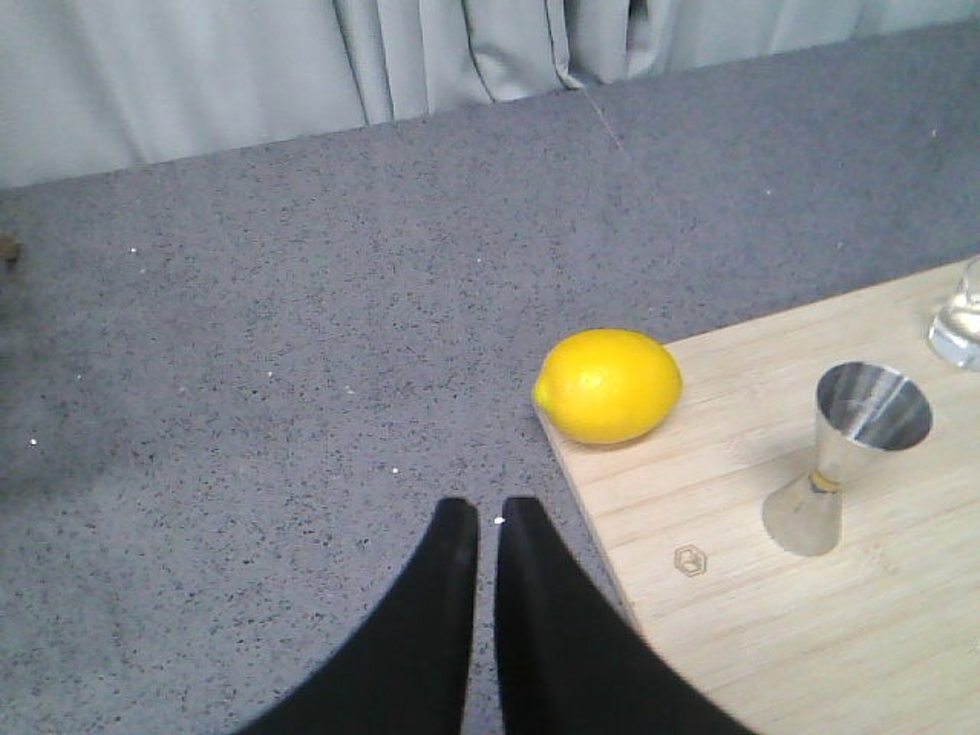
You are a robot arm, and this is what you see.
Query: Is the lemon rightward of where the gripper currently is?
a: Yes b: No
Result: a
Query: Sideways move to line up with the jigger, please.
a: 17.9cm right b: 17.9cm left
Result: a
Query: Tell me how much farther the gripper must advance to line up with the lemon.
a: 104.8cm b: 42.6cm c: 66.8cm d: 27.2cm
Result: d
